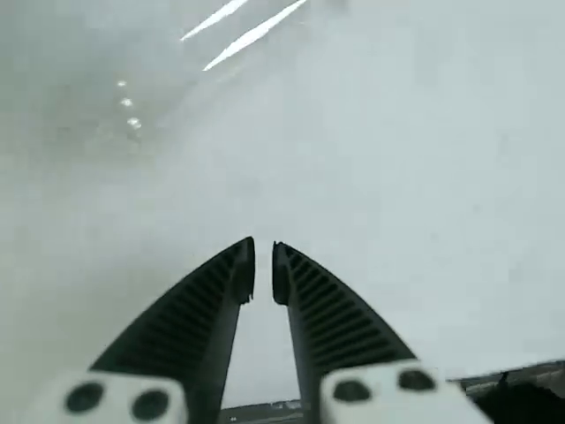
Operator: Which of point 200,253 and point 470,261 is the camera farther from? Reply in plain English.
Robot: From the camera's viewpoint, the farther of point 200,253 and point 470,261 is point 470,261.
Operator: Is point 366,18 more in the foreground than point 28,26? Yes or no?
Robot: No
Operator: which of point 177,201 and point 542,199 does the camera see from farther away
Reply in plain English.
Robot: Between point 177,201 and point 542,199, the more distant from the lens is point 542,199.
